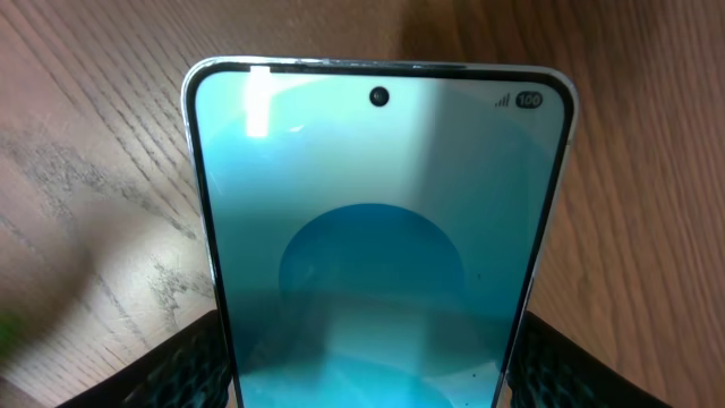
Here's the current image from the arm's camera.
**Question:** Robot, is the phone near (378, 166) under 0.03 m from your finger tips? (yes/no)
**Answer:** No.

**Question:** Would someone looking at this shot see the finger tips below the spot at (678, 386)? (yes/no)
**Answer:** No.

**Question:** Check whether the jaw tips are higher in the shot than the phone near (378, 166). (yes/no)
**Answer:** No.

